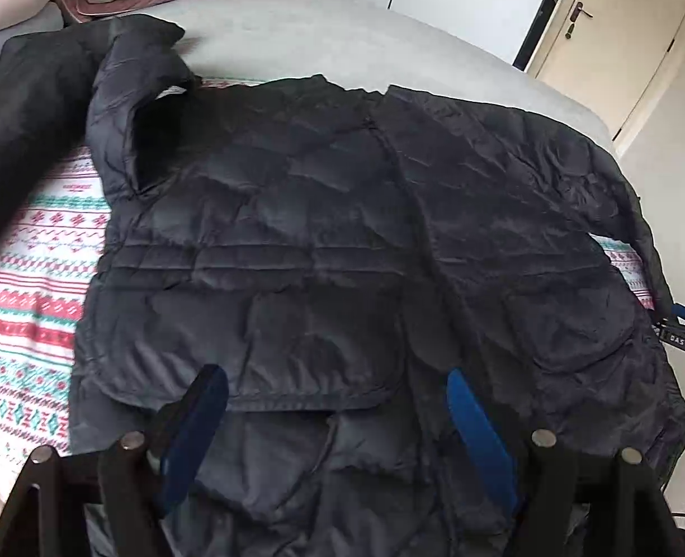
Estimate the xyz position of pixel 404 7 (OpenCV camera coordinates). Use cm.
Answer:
(40.7, -178.7, 172.7)

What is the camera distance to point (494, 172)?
0.373 metres

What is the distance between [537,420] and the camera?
0.190m

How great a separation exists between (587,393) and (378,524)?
0.641 feet

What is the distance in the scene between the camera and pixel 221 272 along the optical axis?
0.228 m

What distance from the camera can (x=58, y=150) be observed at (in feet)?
0.964

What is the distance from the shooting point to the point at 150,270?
217 millimetres

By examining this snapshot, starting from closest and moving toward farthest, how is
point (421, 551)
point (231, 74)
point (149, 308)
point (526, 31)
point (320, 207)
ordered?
point (421, 551)
point (149, 308)
point (320, 207)
point (231, 74)
point (526, 31)

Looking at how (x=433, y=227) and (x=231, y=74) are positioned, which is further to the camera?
(x=231, y=74)

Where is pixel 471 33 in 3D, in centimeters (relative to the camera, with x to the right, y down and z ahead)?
(80.6, -154.2, 164.9)

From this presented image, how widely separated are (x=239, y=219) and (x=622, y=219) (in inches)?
19.50

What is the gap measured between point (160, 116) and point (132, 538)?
40.6 cm

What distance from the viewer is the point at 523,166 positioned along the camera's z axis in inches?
15.26

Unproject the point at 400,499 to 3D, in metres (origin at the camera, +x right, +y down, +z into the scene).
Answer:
(0.031, 0.118, 0.155)

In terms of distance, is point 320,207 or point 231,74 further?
point 231,74

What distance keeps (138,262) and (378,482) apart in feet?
0.705

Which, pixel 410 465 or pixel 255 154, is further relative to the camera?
pixel 255 154

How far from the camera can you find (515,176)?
0.380 metres

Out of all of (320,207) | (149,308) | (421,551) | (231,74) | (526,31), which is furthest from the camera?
(526,31)

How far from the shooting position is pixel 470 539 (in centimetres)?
15.8

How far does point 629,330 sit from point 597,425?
13.4cm

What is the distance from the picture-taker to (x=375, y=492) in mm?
158

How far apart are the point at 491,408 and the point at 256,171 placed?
0.273m
